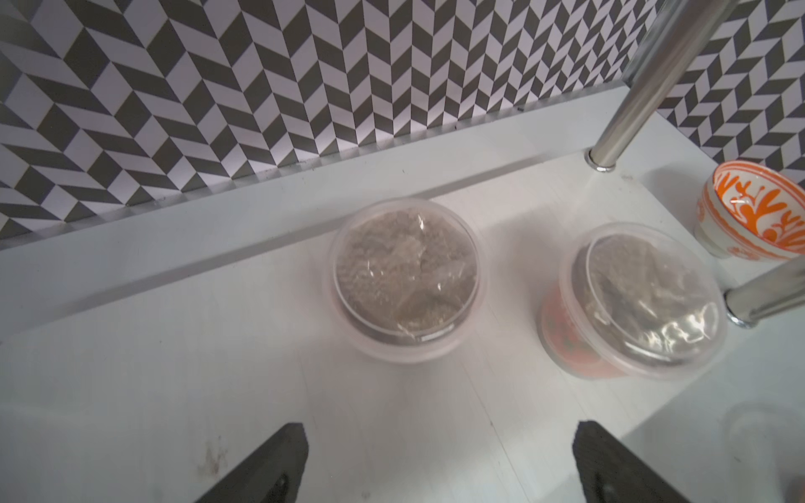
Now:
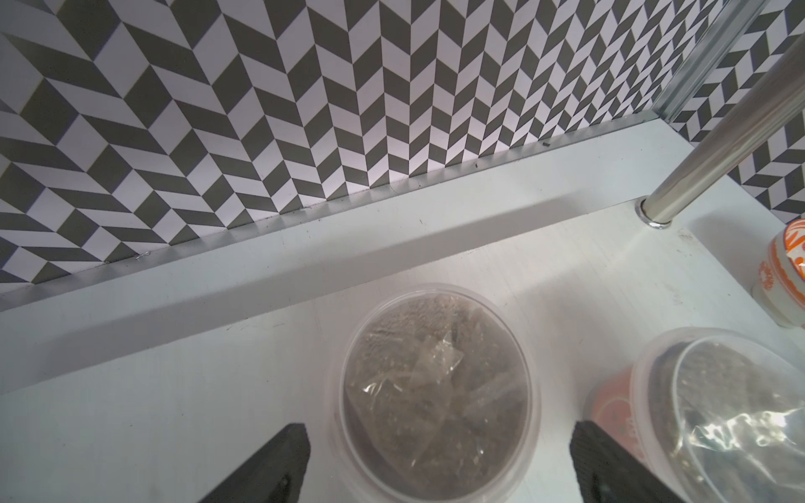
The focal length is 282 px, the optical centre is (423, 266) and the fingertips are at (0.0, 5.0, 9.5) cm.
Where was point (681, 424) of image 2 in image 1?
[594, 287]
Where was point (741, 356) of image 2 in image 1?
[645, 242]
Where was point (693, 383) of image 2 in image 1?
[604, 259]
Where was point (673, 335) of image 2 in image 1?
[594, 232]
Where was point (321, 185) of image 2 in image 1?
[314, 141]
